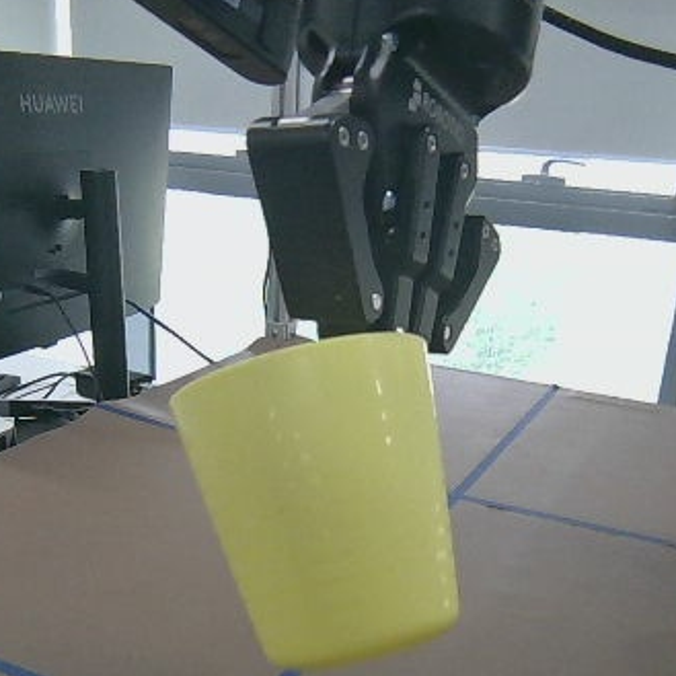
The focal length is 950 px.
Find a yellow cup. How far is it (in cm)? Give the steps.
Position in the image: (313, 438)
Edge pixels: (290, 347), (367, 656)
Span in the image = √((367 - 290)² + (656 - 347)²) = 318 px
Physical span ≈ 8.7 cm
Depth = focal length · physical span / span in the image = 950 · 8.7 / 318 = 26.0 cm
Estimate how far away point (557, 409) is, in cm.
108.8
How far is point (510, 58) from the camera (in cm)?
29.0
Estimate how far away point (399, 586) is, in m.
0.264
